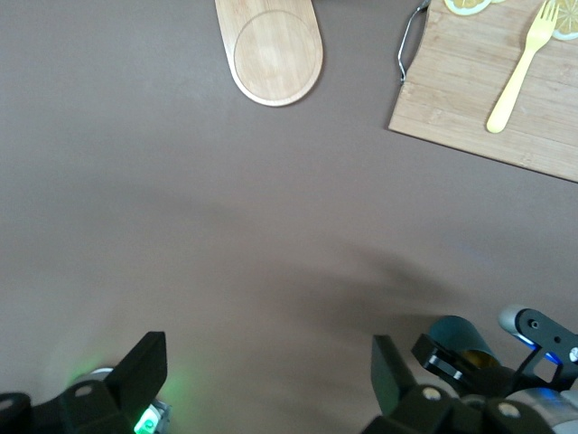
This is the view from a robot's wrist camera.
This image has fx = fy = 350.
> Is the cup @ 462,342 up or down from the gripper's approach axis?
Down
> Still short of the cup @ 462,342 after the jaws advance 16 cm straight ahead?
Yes
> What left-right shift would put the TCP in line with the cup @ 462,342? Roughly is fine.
Right by 24 cm
